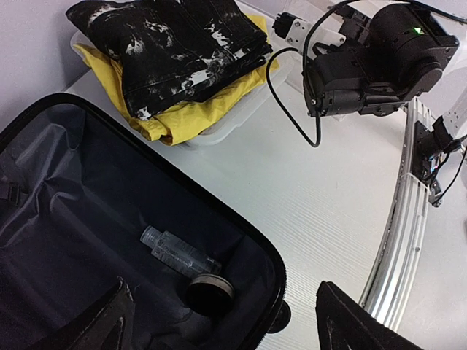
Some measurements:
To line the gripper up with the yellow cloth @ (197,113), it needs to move 3.7 cm to the left.
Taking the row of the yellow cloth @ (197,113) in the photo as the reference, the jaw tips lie below it.
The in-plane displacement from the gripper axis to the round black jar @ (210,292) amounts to 1.9 cm to the left and 17.0 cm down.
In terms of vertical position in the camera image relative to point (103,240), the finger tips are further down.
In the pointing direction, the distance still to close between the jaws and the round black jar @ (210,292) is 12.9 cm.
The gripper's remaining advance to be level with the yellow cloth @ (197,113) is 25.4 cm.
